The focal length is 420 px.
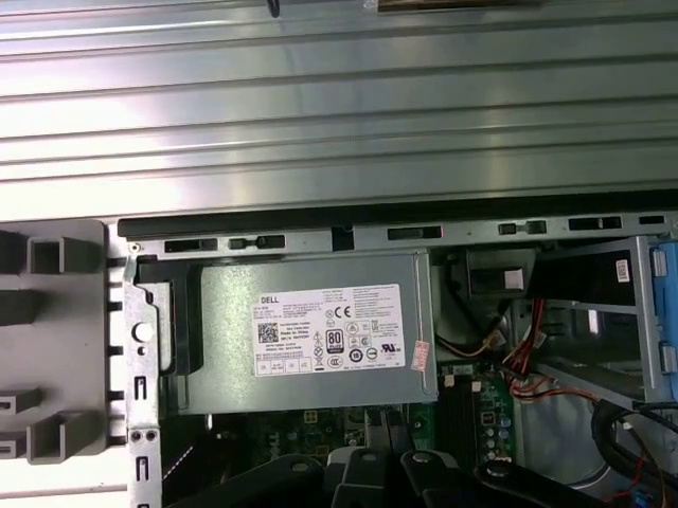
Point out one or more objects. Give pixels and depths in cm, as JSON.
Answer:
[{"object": "grey plastic rack", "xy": [41, 348], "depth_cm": 36.9}]

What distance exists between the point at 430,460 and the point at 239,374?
0.13 metres

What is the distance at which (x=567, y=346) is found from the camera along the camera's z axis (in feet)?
1.17

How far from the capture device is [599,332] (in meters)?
0.36

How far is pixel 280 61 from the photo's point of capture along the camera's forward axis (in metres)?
0.39

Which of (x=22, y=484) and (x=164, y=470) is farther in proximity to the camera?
(x=22, y=484)

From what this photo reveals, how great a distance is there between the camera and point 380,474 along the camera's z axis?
9.9cm

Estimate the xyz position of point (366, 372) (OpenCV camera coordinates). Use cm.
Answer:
(1.4, 5.8, 21.5)

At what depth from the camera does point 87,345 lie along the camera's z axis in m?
0.37

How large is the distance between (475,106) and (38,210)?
41.2 centimetres

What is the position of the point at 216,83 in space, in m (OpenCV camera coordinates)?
(-0.113, -0.163, 0.386)

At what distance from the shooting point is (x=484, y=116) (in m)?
0.38

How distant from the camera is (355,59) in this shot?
0.39 meters

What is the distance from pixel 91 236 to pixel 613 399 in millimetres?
417

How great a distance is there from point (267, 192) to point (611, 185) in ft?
1.02

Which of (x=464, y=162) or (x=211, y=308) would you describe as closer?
(x=211, y=308)

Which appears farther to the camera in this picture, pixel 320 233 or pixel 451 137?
pixel 451 137

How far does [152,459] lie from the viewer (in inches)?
7.74
